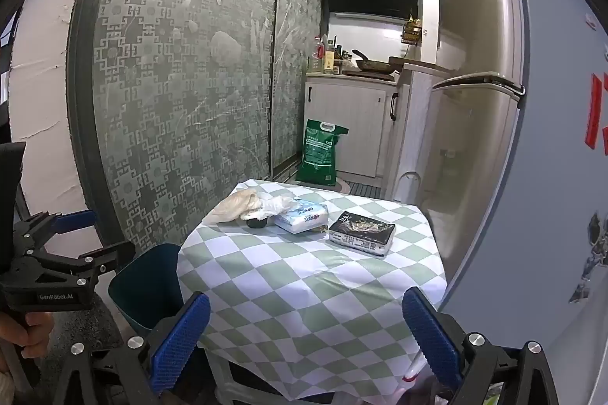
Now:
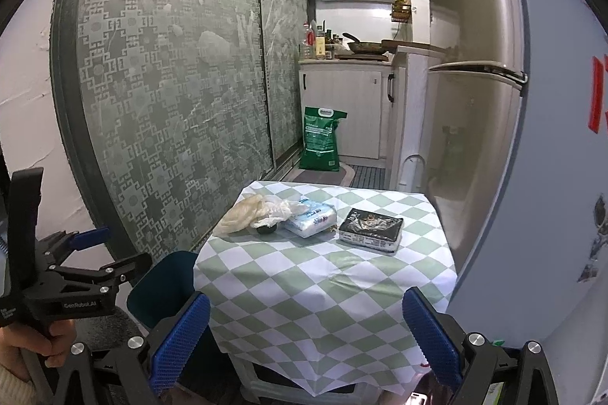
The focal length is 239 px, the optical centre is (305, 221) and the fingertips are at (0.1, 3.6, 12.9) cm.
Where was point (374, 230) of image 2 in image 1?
[365, 232]
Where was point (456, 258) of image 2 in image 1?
[446, 267]
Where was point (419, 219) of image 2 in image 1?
[411, 227]
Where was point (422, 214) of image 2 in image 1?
[414, 224]
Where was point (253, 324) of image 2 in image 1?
[232, 318]
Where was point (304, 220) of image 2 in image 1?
[295, 216]
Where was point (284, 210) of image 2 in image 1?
[276, 205]
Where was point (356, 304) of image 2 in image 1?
[341, 304]
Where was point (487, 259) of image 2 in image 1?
[478, 272]
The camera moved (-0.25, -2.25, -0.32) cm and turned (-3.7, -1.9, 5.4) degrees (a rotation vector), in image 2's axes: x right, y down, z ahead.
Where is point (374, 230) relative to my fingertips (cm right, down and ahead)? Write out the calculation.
In image 1: (365, 232)
Lens distortion: small
Without the rotation = (365, 232) rotated by (3.7, 1.9, -5.4) degrees = (374, 210)
Parallax in y = 210 − 230 = -20 px
Pixels from centre = 210 − 221 = -11 px
Depth = (focal length × move down − pixels from centre × move ahead) ÷ parallax = (239 × (-2.25) − (-11) × (-0.32)) ÷ (-20) = (-537.75 − 3.52) ÷ (-20) = -541.27 ÷ (-20) = 27.1 cm
Right of the camera ≈ 8.0 cm
Down from the camera ≈ 1.0 cm
From the fingertips = (right, down, depth) − fingertips = (8.0, 1.0, 27.1) − (0.1, 3.6, 12.9) = (7.9, -2.6, 14.2) cm
Between the fingers? no
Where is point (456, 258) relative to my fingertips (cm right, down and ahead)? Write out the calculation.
In image 1: (446, 267)
Lens distortion: too large to triangulate
Depth by eye ≈ 25.9 cm
Right of the camera ≈ 19.3 cm
Down from the camera ≈ 4.7 cm
From the fingertips = (right, down, depth) − fingertips = (19.3, 4.7, 25.9) − (0.1, 3.6, 12.9) = (19.2, 1.1, 13.0) cm
Between the fingers? no
